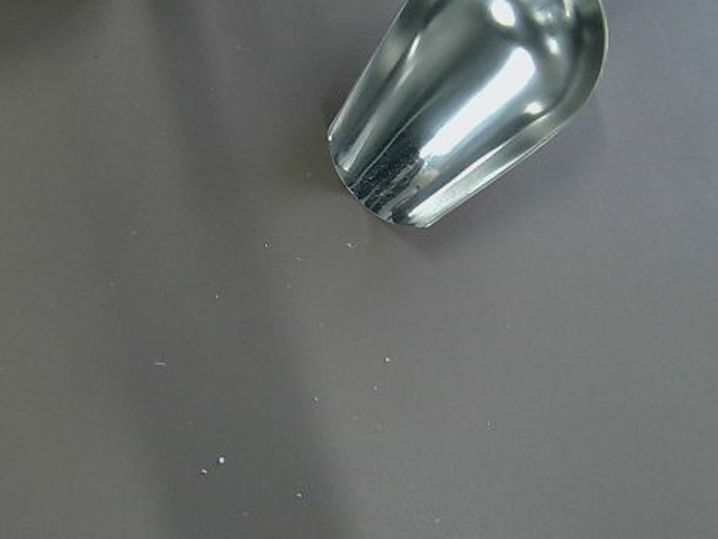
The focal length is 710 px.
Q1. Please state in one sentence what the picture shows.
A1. The picture shows a shiny metal scoop, partly cut off by the top edge, on a plain grey surface scattered with tiny pale specks.

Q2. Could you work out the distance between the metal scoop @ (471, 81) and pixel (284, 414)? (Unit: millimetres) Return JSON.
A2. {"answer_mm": 195}

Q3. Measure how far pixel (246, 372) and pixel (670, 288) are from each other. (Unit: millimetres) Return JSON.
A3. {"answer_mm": 224}

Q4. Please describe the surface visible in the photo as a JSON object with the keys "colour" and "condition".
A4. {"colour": "grey", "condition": "smooth, with scattered small pale specks"}

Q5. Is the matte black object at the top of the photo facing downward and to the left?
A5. It is shiny and silver, not matte black.

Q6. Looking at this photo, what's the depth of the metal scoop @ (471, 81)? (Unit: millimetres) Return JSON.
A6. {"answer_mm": 344}

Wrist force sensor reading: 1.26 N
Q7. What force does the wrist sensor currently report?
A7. The wrist sensor reports a force of 1.26 N.

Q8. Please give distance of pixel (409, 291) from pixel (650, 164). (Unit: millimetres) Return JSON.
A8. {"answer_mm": 140}

